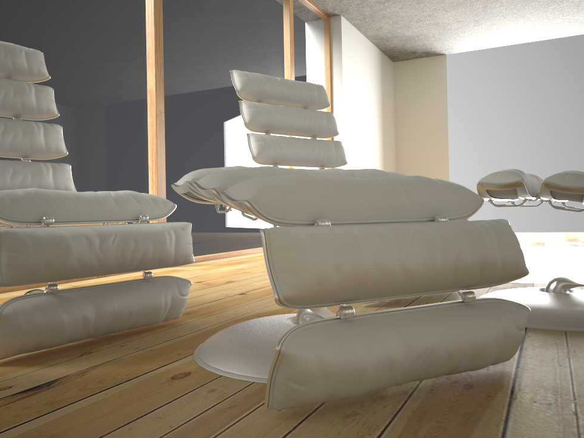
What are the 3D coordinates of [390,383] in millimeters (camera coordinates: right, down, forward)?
(165, 275, 898)

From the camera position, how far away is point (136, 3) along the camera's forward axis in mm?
3080

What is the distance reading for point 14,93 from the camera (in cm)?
183

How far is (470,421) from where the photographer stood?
2.68 ft

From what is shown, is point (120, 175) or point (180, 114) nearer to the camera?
point (120, 175)

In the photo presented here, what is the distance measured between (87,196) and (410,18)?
5308 millimetres

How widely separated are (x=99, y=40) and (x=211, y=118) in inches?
42.4

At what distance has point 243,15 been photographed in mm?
4172

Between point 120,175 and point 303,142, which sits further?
point 120,175

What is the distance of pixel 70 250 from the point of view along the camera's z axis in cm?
121

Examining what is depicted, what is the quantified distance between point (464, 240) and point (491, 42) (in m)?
6.68

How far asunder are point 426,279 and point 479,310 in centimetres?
17

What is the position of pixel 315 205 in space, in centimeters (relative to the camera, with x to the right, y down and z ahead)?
(4, -2, 95)

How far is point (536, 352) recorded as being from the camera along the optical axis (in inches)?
47.1

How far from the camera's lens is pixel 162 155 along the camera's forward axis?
3.25m

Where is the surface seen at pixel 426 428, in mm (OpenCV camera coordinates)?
(198, 310, 794)

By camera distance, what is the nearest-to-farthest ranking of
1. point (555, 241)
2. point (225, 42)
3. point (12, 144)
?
point (12, 144), point (225, 42), point (555, 241)

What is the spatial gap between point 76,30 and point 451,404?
2.59 meters

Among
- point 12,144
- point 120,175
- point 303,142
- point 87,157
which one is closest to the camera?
point 12,144

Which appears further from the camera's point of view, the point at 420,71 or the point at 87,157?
the point at 420,71

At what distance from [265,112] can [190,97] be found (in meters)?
1.38

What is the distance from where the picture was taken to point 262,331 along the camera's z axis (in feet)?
3.93

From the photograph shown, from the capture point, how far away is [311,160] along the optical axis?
8.01ft
